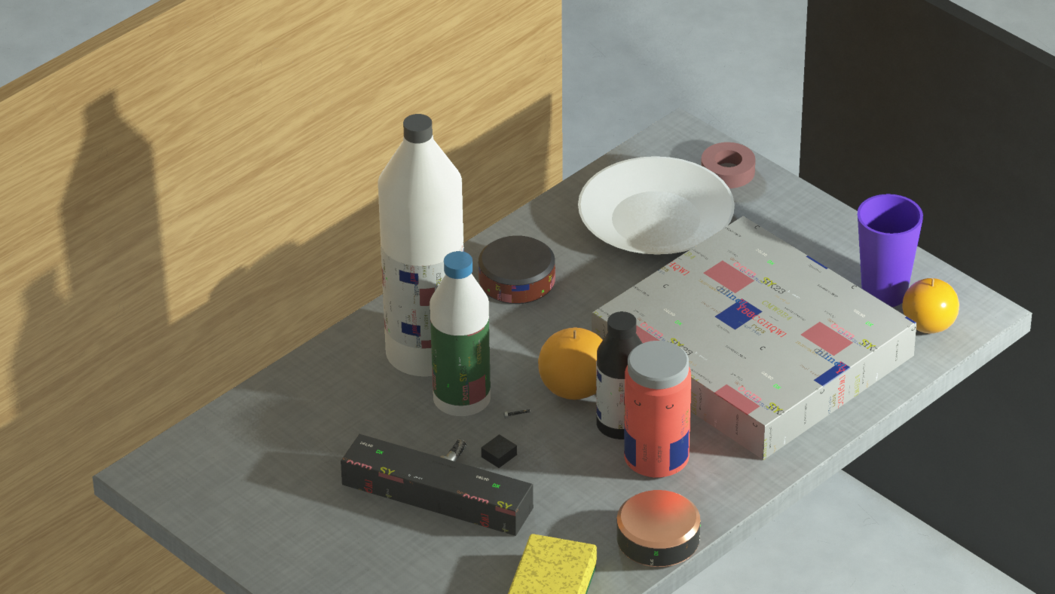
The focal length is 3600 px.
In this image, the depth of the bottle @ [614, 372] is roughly three hundred seventy-five centimetres.
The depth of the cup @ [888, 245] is three hundred ninety centimetres.
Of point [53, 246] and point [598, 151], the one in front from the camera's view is point [53, 246].
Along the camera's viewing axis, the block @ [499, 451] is three hundred seventy-seven centimetres out.
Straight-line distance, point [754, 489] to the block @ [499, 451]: twenty-seven centimetres.
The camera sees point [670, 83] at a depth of five hundred forty-two centimetres.
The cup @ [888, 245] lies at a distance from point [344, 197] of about sixty-eight centimetres.
